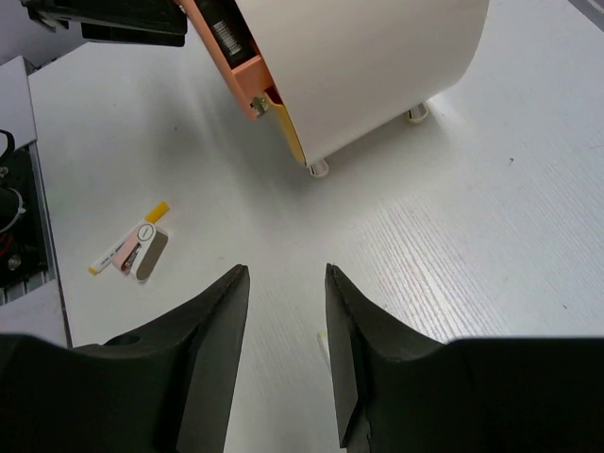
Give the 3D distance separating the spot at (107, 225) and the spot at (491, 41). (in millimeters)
525 millimeters

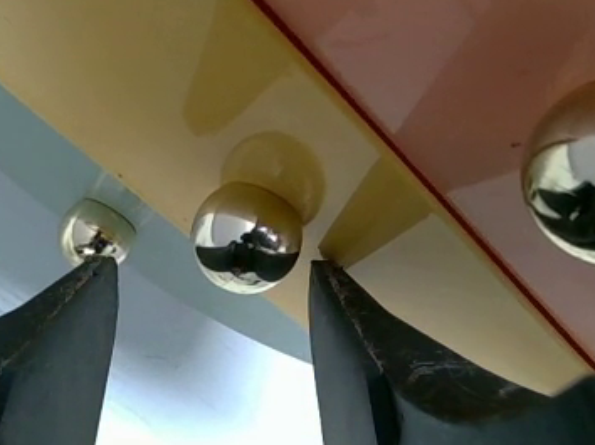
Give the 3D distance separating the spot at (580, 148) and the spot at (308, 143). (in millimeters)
47 millimeters

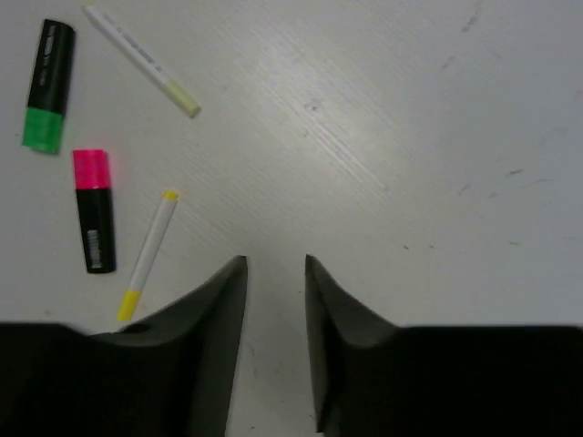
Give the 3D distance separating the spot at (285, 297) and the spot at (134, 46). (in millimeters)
246 millimeters

